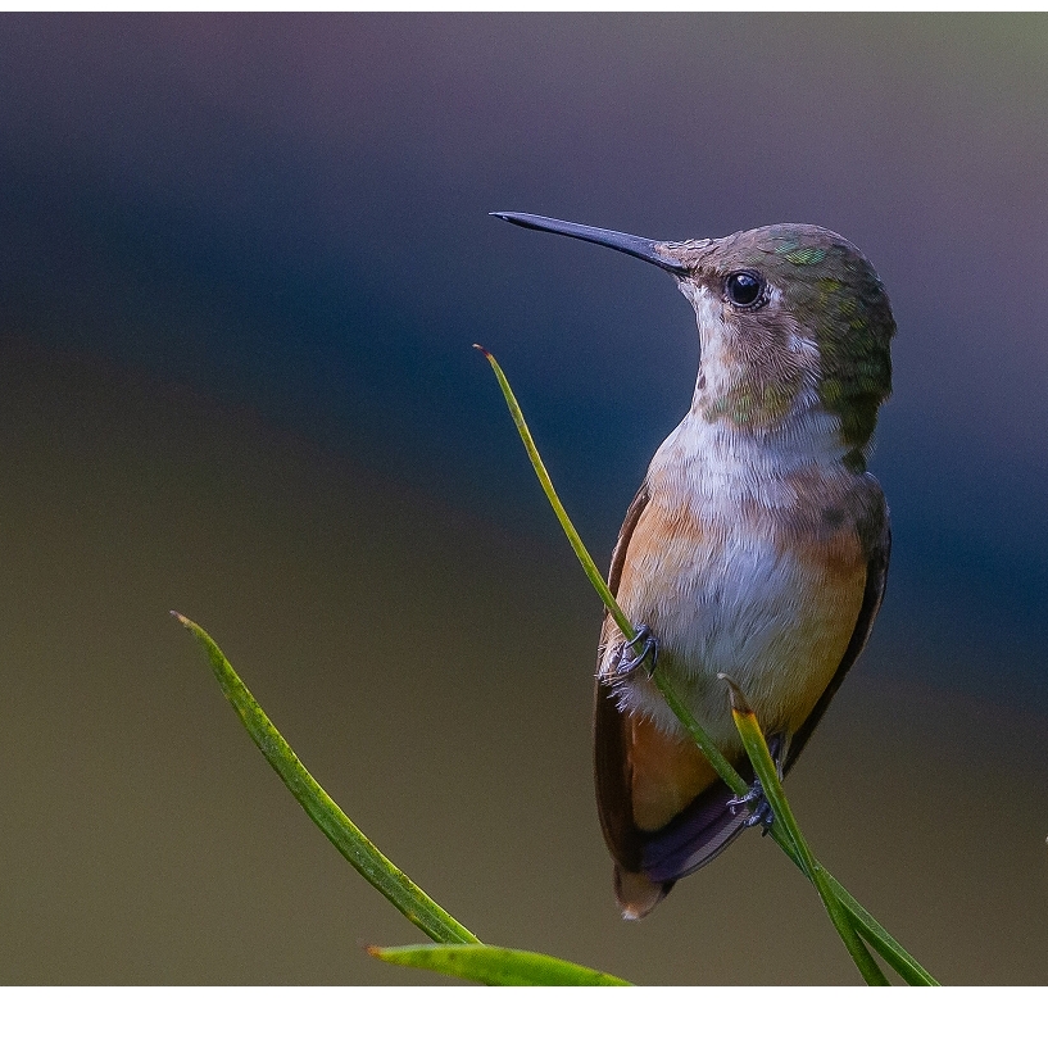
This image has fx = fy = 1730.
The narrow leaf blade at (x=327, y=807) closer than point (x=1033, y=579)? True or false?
True
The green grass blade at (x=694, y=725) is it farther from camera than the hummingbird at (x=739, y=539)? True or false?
False
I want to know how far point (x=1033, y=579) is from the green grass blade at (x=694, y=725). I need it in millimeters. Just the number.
70
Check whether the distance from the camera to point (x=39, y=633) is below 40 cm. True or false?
True
